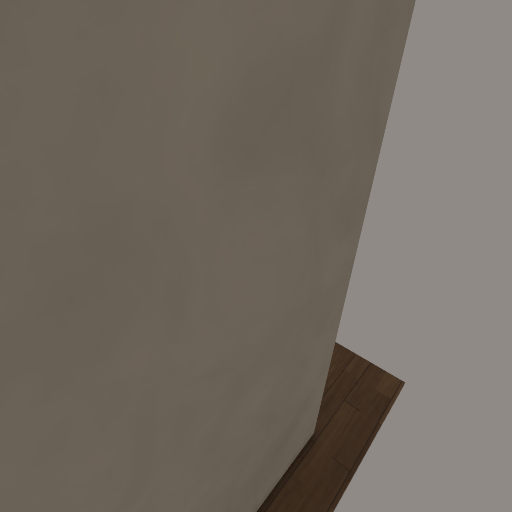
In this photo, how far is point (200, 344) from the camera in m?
0.706

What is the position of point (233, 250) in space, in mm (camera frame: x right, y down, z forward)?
(-46, -11, 669)

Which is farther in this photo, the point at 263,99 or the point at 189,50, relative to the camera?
the point at 263,99

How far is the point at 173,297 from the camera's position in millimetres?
586

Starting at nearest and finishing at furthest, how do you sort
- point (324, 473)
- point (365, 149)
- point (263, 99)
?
1. point (263, 99)
2. point (365, 149)
3. point (324, 473)

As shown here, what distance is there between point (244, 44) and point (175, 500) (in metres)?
1.095

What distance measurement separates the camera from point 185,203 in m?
0.524

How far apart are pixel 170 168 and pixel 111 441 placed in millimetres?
511

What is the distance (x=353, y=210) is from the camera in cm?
109.6

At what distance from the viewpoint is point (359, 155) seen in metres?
0.965

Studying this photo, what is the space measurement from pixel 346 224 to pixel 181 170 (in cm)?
73.3

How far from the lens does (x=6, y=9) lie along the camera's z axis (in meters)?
0.286

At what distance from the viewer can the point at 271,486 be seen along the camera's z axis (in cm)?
167.6

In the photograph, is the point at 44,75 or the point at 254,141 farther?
the point at 254,141

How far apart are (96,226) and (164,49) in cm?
23.9

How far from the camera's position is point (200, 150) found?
50.7 centimetres

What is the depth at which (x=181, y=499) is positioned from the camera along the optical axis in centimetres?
92.5

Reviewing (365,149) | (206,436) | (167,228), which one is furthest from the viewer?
(365,149)

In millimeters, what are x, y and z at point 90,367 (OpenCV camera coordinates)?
(-256, 173, 503)

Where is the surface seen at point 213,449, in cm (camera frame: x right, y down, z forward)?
(-12.6, 57.3, 96.2)

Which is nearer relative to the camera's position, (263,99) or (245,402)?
(263,99)

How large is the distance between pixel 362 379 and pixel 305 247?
178.3 centimetres

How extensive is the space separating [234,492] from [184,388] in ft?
2.704
